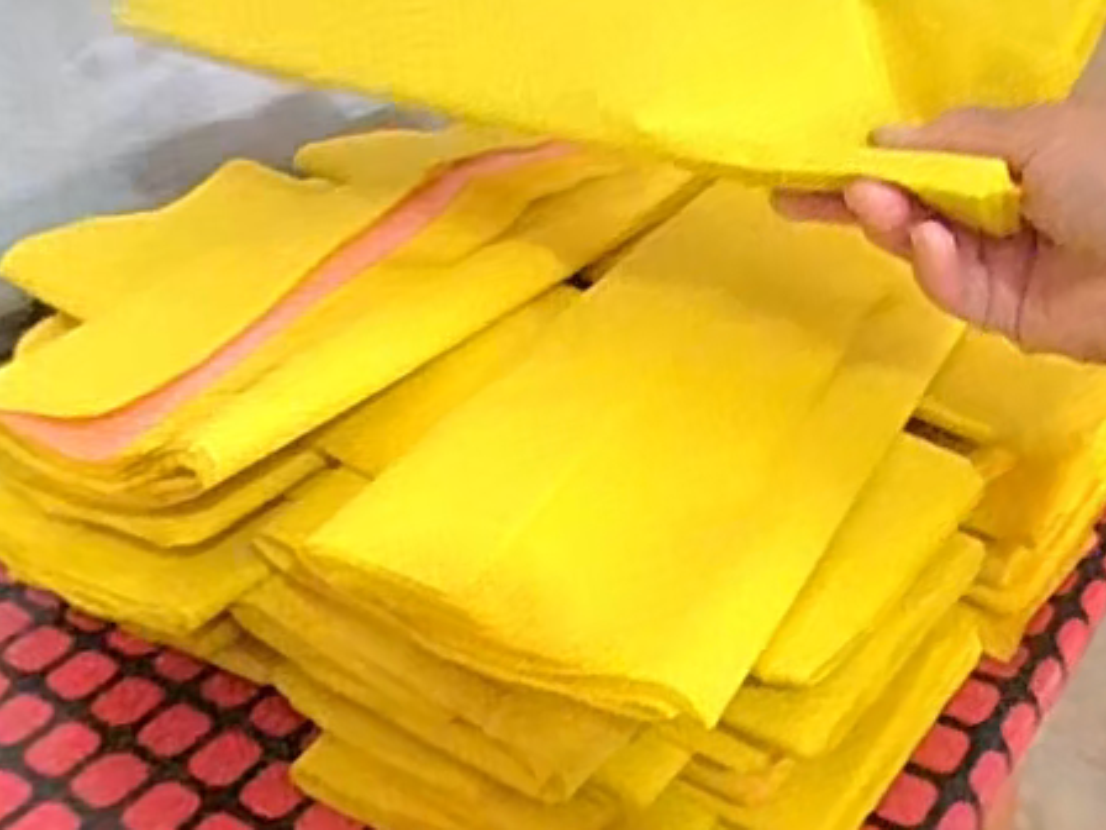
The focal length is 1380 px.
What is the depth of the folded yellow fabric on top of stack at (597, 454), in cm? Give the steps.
Opposite edges: (767, 201), (460, 662)
Actual size ≈ 17.9 cm
Apparent size = sqrt((767 - 460)^2 + (662 - 201)^2) = 554 px
Distance = focal length * actual size / apparent size = 1380 * 17.9 / 554 = 44.6 cm
